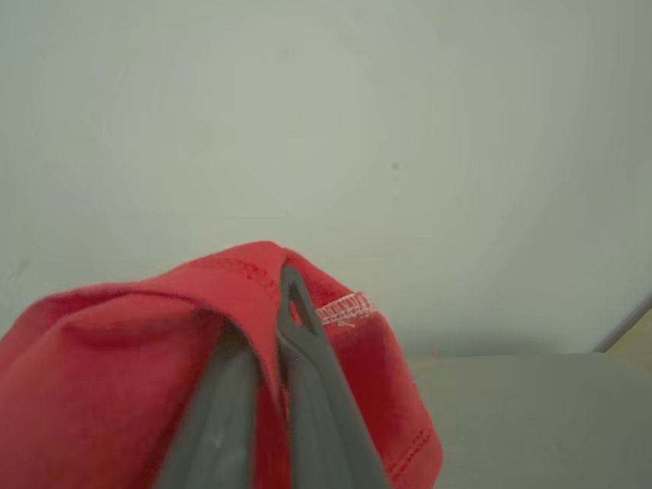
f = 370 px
Operator: In this picture, how far from the camera is the surface at (74, 161), in cm?
Robot: approx. 31.0 centimeters
Operator: Please estimate how far the surface at (328, 209) lies from the surface at (398, 215). Measure in cm.
Robot: approx. 8.8 centimeters
Operator: Range to the surface at (398, 215), in cm?
Robot: approx. 44.5 centimeters
Operator: Is the surface at (162, 38) at a shallower depth than the surface at (328, 209)? (yes/no)
Robot: yes
